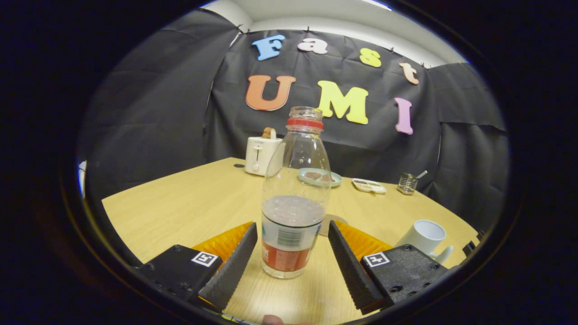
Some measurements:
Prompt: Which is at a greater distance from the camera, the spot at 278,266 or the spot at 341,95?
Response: the spot at 341,95

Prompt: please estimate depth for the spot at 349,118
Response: 80.5 cm

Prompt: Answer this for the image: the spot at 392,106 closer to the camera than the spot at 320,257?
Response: no

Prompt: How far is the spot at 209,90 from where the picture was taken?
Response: 73.6 cm

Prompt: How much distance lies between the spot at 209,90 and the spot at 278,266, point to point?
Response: 108.7 cm

